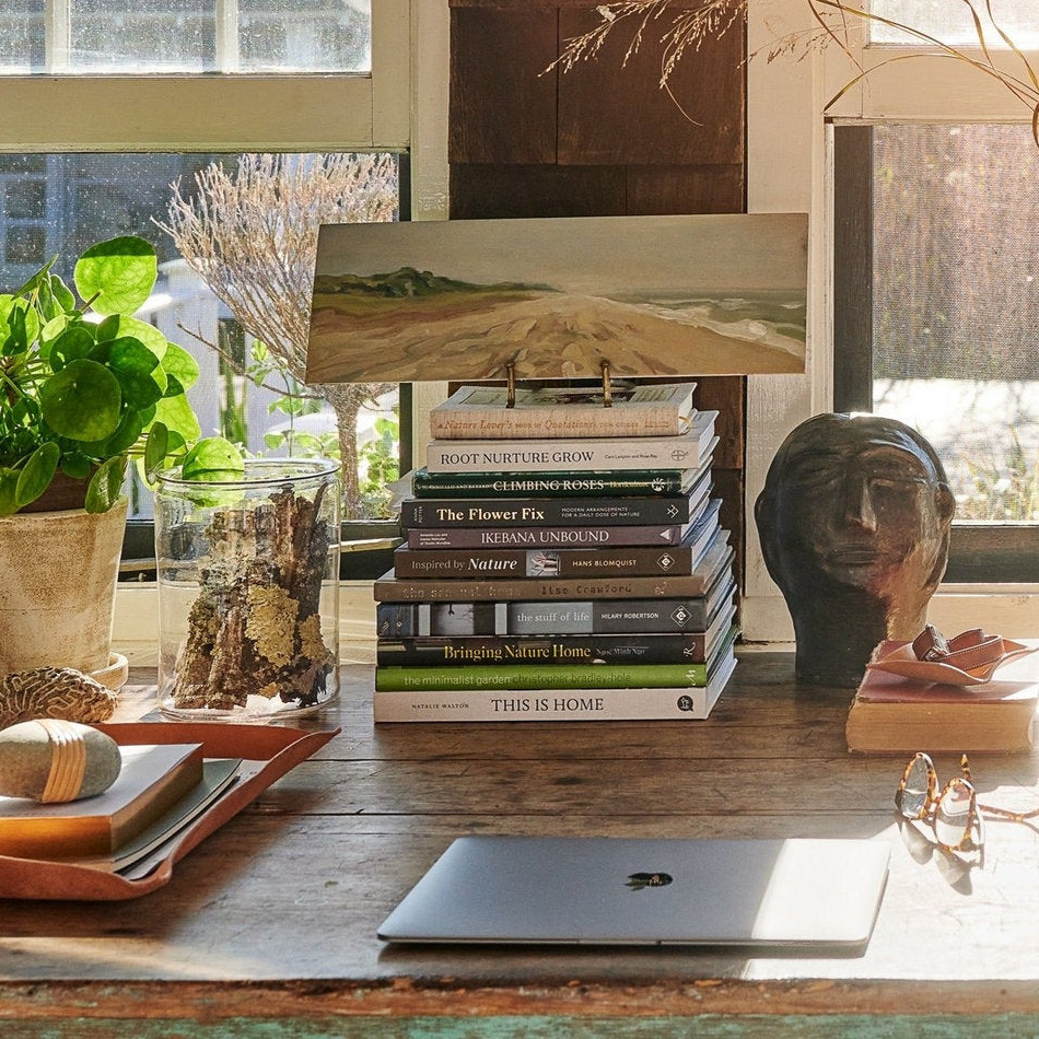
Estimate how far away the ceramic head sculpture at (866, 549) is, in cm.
264.3
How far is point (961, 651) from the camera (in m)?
2.537
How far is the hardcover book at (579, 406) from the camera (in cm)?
261.3
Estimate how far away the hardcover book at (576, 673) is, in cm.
258.5
